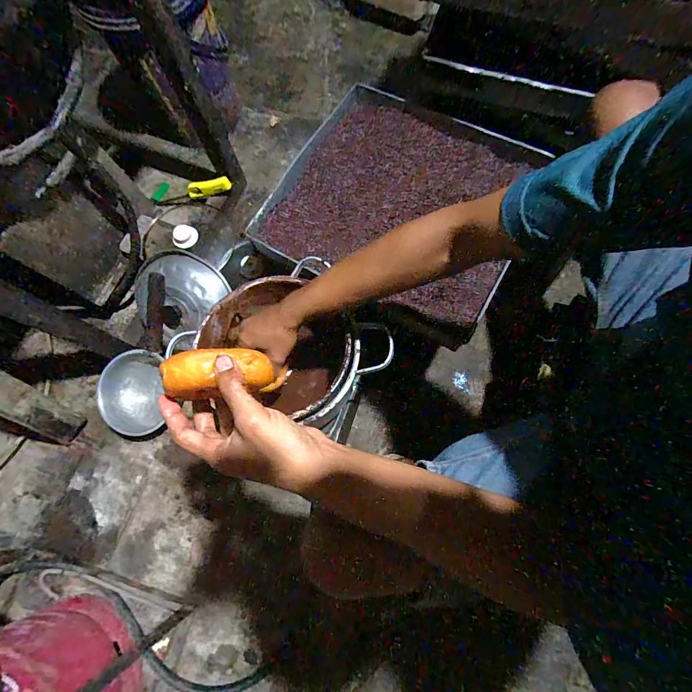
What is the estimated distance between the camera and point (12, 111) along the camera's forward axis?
53.6cm

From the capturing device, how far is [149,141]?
103.3cm

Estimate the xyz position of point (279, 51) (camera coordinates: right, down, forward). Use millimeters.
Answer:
(-183, -814, 1001)

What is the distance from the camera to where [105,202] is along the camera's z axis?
0.795 m

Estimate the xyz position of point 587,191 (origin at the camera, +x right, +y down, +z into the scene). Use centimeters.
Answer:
(18.3, -11.7, 27.4)

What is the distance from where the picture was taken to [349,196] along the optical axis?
739 millimetres

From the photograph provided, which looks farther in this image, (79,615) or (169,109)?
(169,109)

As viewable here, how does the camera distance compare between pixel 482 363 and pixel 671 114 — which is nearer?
pixel 671 114

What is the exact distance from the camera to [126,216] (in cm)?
83.6

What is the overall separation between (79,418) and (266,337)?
58.9cm

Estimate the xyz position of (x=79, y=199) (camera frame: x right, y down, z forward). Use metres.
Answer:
(-0.555, -0.305, 0.753)

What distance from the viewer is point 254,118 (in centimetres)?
105.9

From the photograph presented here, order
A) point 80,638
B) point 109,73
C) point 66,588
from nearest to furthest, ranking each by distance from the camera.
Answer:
point 80,638 → point 66,588 → point 109,73

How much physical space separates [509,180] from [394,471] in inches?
26.35

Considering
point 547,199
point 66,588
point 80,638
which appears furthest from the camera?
point 66,588

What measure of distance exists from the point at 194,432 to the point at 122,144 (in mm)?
1062

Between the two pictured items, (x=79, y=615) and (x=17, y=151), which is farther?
(x=79, y=615)

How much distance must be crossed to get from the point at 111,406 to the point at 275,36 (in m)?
1.138

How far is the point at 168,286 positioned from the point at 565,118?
2.758 feet

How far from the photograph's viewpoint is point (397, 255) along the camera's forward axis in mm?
442

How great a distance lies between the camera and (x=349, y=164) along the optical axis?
762 millimetres

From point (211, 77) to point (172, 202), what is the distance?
33.6cm

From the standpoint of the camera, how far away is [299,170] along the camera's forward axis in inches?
29.28
